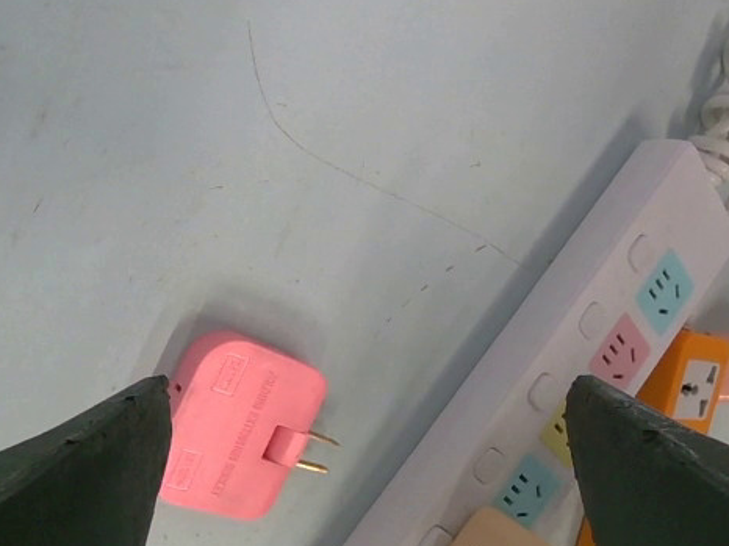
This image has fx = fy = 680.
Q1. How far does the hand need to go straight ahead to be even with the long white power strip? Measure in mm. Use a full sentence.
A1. The approach depth from the fingertips to the long white power strip is about 122 mm.

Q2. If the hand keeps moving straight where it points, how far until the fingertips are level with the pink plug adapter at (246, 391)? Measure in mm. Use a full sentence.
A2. The forward offset of the pink plug adapter at (246, 391) from the gripper's fingertips along the tool axis is 53 mm.

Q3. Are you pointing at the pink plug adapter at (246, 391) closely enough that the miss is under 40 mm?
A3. no

